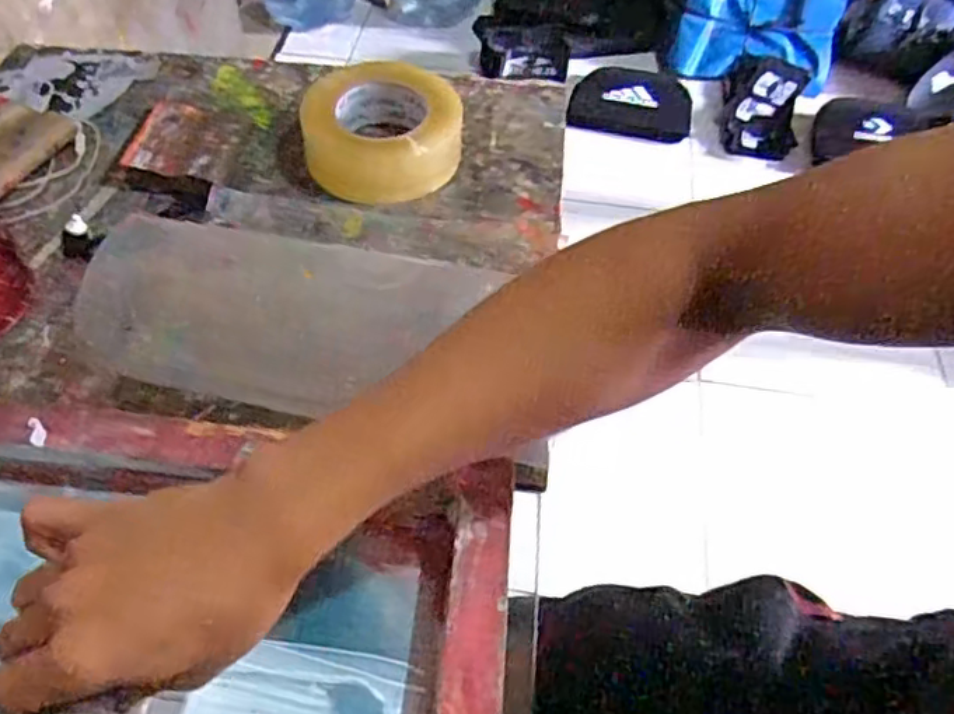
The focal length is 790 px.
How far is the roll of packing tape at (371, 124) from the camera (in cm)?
67.1
